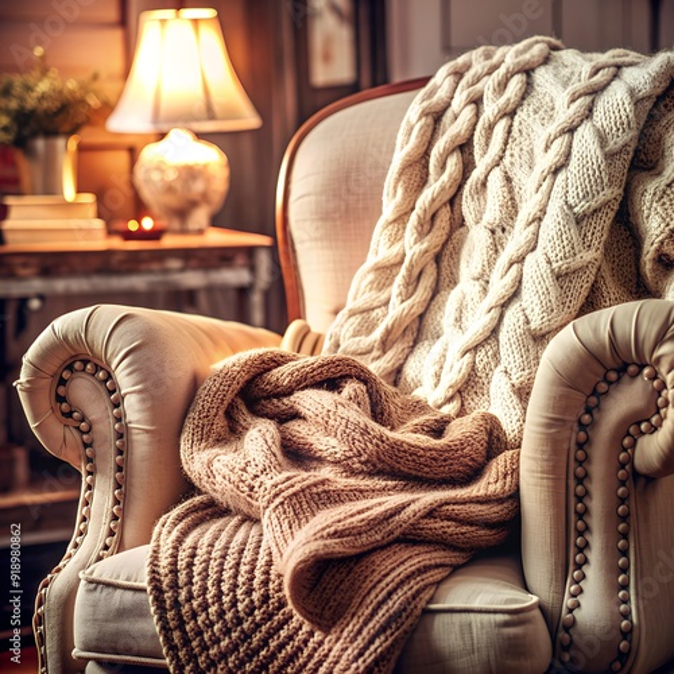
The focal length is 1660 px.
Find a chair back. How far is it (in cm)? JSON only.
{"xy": [336, 197], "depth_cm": 289.1}
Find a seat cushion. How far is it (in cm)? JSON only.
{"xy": [116, 612], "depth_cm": 231.2}
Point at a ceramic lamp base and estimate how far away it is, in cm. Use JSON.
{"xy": [182, 181], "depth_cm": 362.7}
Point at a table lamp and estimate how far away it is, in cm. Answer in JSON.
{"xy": [181, 108], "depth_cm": 358.9}
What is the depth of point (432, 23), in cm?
387.6
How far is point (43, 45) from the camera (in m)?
3.842
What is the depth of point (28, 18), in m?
3.818
